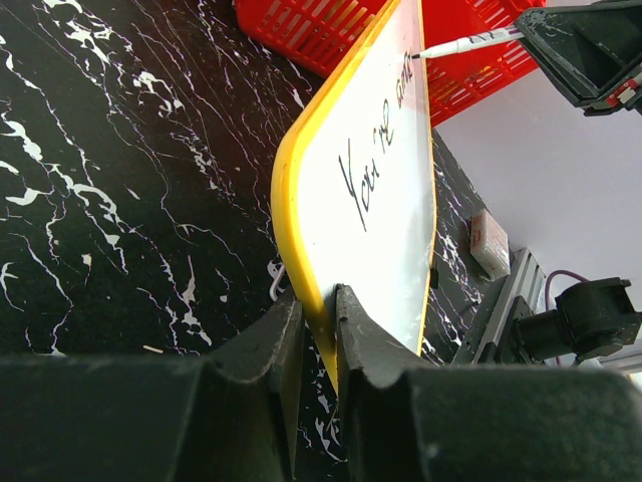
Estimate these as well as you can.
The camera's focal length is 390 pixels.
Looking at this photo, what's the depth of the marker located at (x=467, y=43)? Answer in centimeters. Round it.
29 cm

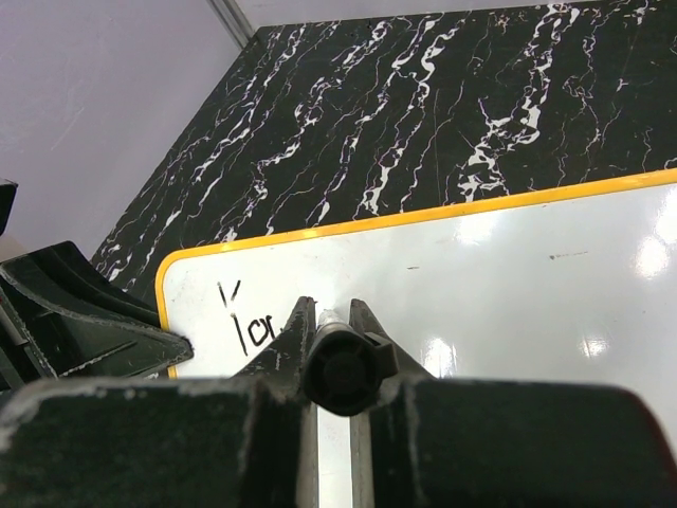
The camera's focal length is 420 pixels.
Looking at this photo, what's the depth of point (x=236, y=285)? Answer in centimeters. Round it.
25 cm

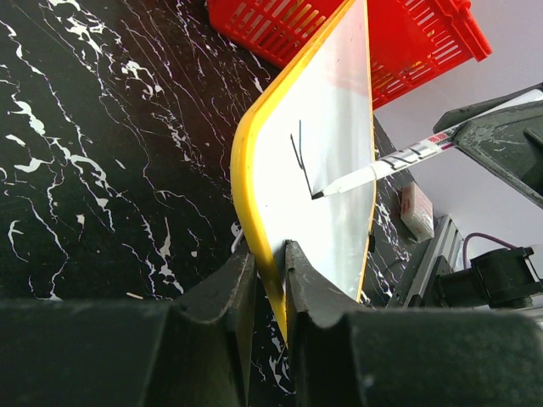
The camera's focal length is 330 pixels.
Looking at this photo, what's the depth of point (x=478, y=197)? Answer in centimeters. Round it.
76 cm

